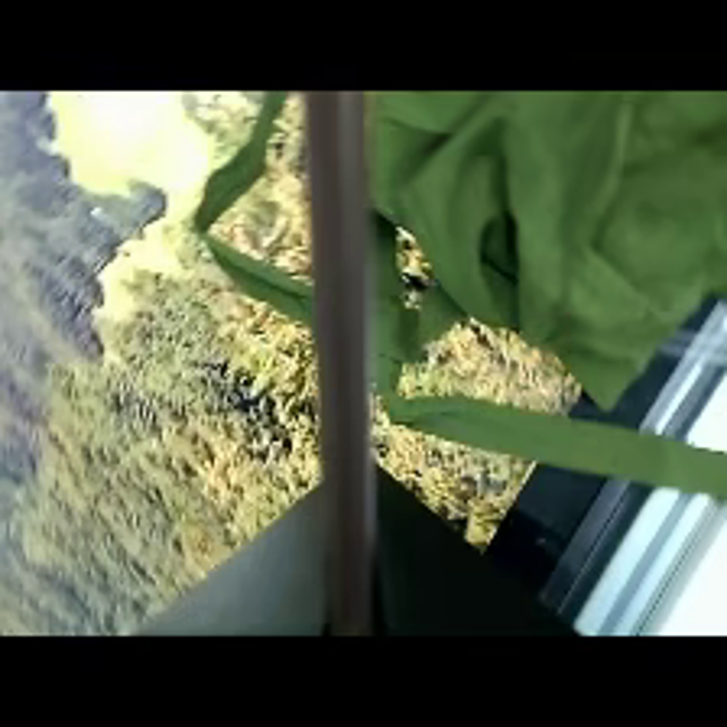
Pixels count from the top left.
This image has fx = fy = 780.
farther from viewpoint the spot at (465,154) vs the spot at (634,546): the spot at (634,546)
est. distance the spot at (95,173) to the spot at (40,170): 28 mm
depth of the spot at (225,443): 442 mm
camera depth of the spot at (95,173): 428 mm
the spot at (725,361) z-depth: 446 mm
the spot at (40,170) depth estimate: 418 mm
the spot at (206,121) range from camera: 428 mm
